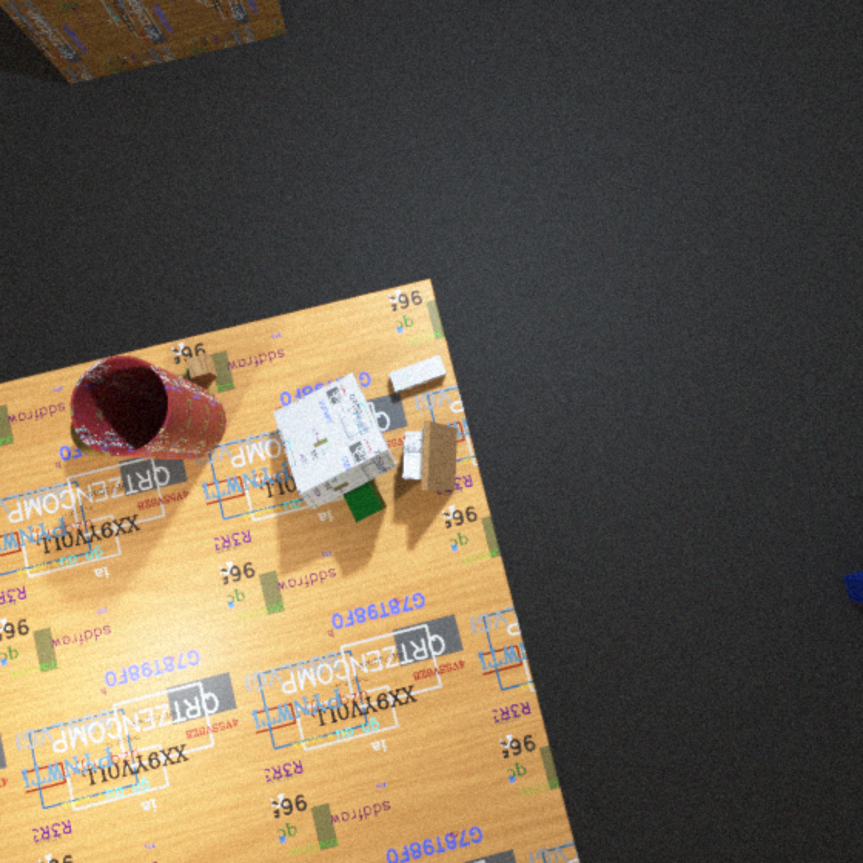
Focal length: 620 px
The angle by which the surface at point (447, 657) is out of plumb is 90°.
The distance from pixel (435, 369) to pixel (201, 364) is 35.2 centimeters.
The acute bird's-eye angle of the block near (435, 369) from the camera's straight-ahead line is 68°.
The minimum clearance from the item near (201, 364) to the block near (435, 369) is 26.7 centimeters.
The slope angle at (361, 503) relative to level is 0°.
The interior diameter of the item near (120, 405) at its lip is 11.4 centimeters.
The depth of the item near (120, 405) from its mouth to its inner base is 20.9 centimeters.
